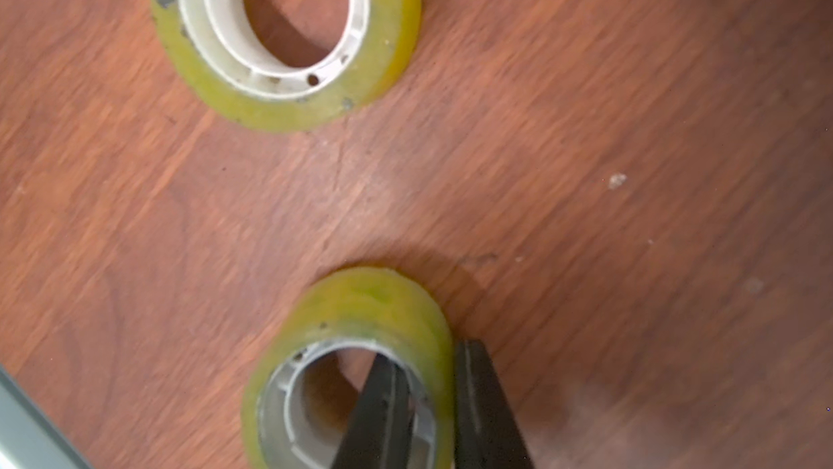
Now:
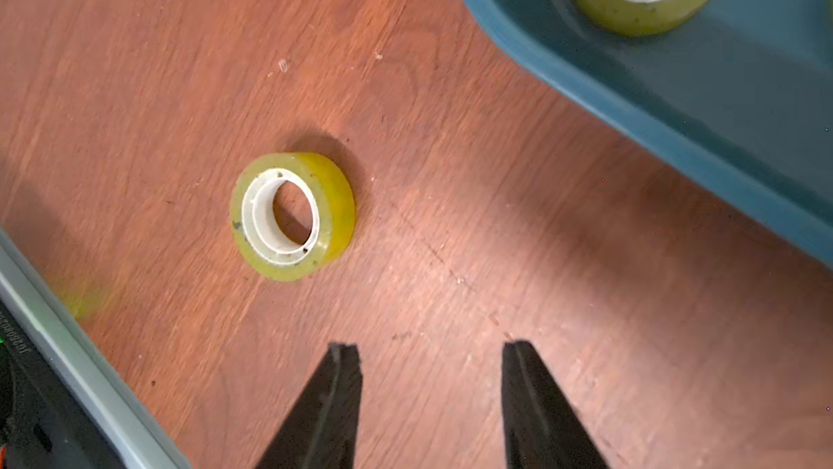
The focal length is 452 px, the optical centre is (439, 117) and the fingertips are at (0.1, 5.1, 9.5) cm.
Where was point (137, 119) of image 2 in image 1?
out of view
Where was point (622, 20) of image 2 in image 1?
out of view
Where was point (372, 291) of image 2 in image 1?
[432, 175]
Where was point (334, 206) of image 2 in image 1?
out of view
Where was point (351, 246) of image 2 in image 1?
[401, 86]
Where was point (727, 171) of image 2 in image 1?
out of view
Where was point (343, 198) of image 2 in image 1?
out of view
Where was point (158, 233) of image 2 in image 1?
out of view
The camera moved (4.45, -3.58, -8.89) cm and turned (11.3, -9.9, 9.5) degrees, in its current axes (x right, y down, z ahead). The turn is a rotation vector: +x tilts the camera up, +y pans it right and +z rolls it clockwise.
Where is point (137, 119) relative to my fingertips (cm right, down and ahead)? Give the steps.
Same point in image 1: out of view, so can't triangulate
Estimated depth ~ 22.2 cm
Right of the camera = (x - centre x) * depth / focal length = (137 - 439) * 22.2 / 452 = -14.8 cm
Down from the camera = (y - centre y) * depth / focal length = (119 - 117) * 22.2 / 452 = 0.1 cm
Offset = (right, down, depth) - fingertips = (-14.8, 0.1, 22.2) - (0.1, 5.1, 9.5) = (-14.9, -5.0, 12.7) cm
Would closing now pinch that exact spot? no
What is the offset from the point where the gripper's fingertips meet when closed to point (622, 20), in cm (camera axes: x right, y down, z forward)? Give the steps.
Same point in image 1: out of view, so can't triangulate
Estimated depth ~ 13.5 cm
Right of the camera ~ 5.5 cm
Down from the camera ~ -2.7 cm
Offset = (right, down, depth) - fingertips = (5.5, -2.7, 13.5) - (0.1, 5.1, 9.5) = (5.4, -7.8, 4.0) cm
Would closing now pinch that exact spot? no
